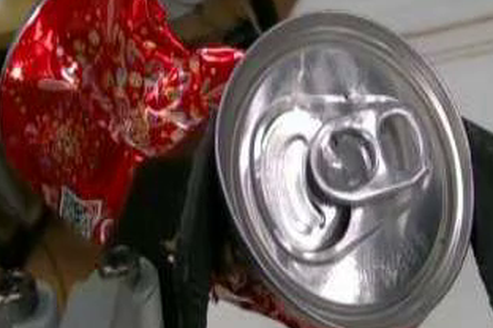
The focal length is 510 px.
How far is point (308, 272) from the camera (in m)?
0.105
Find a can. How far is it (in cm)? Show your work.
Pixel: (342, 150)
Edges: (223, 189), (469, 177)
Apparent span = sqrt((469 - 223)^2 + (189 - 177)^2) = 246 px
True span ≈ 5.3 cm
Depth = focal length * true span / apparent span = 510 * 5.3 / 246 = 11.0 cm
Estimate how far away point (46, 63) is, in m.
0.127
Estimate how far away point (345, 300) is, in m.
0.104
